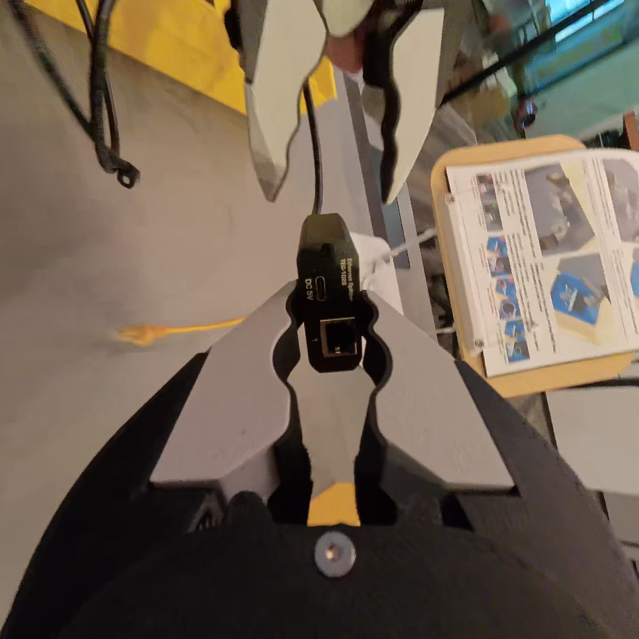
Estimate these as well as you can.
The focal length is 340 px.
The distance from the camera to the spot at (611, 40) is 4.32 m.
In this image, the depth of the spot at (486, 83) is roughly 3.37 m.
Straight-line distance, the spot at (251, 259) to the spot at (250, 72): 0.27 m.
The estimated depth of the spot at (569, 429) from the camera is 3.96 m.
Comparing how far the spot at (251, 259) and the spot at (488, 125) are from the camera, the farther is the spot at (488, 125).
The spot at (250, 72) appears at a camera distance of 0.15 m.
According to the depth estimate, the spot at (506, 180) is 0.45 m from the camera.
